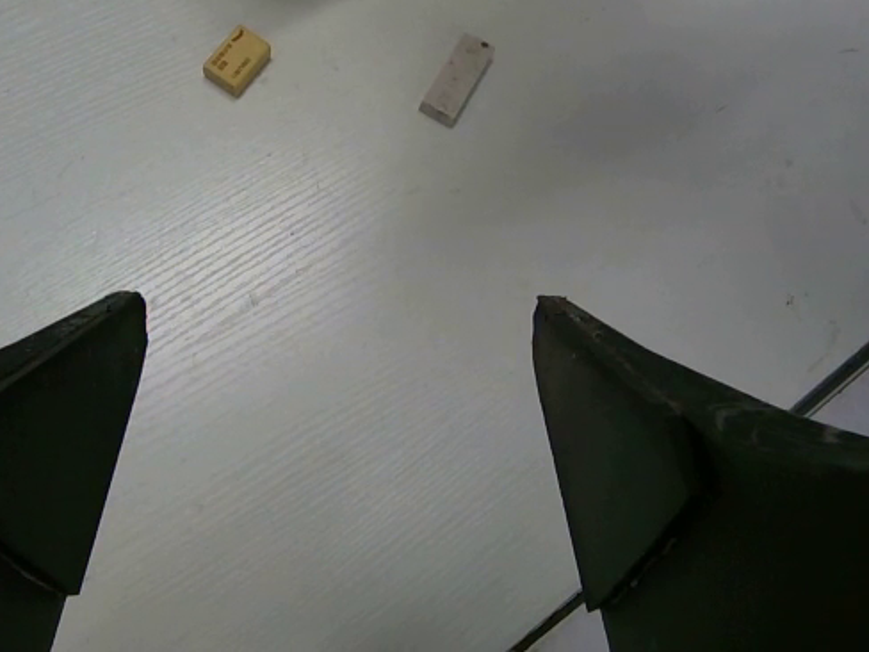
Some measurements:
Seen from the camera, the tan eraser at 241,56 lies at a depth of 0.37 metres.
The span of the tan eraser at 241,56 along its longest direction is 0.03 metres.
